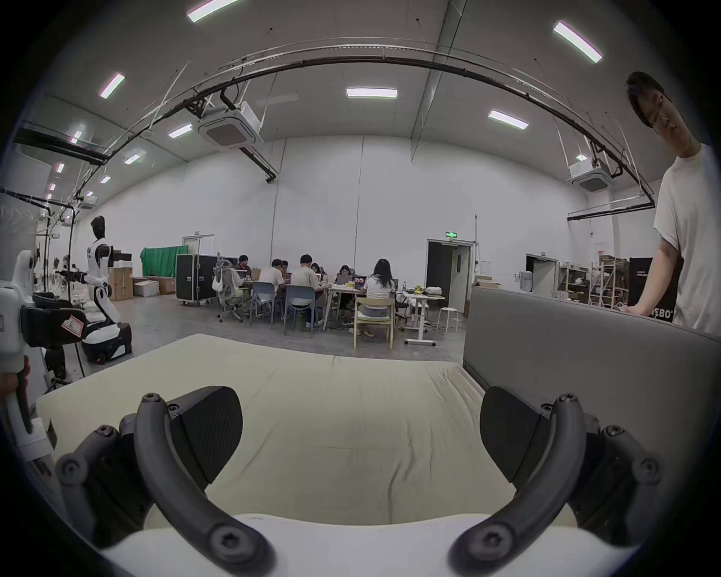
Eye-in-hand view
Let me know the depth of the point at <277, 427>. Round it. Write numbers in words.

twenty-four inches

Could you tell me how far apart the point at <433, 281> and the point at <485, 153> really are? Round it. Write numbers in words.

one hundred ninety-three inches

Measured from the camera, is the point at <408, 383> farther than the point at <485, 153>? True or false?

false

